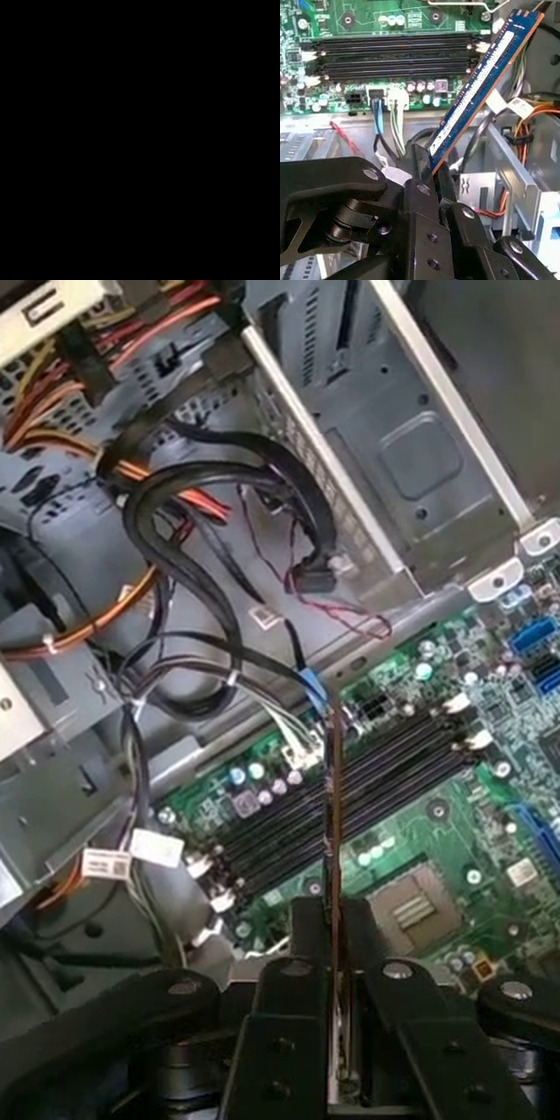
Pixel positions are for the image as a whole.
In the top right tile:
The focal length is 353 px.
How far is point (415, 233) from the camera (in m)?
0.091
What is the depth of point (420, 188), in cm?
12.5
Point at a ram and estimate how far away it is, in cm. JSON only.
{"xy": [481, 80], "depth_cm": 14.4}
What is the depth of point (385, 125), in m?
0.342
